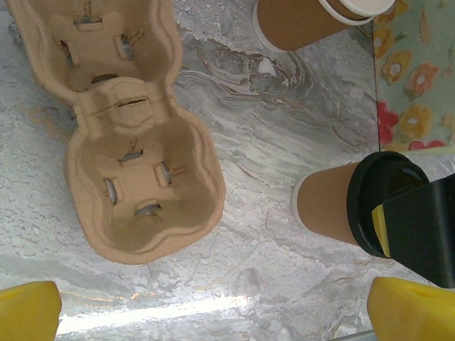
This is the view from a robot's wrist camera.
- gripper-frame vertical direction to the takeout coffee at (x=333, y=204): down
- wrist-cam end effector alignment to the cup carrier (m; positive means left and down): [0.060, -0.016]
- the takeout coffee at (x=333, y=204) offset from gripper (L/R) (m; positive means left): -0.101
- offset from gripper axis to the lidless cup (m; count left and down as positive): [-0.077, -0.086]
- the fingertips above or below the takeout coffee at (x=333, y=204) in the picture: below
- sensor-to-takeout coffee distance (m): 0.254
